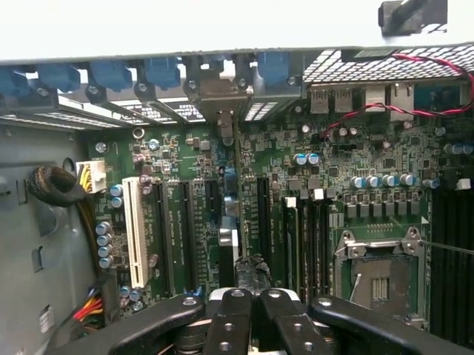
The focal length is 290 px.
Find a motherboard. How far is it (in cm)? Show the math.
Position in the image: (331, 205)
Edge pixels: (95, 202), (431, 215)
Size in the image = sqrt((431 - 95)^2 + (215 - 202)^2) = 336 px
Physical size ≈ 27.4 cm
Depth = focal length * physical size / size in the image = 290 * 27.4 / 336 = 23.6 cm
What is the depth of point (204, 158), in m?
0.231
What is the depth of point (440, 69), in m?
0.171
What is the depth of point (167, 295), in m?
0.240
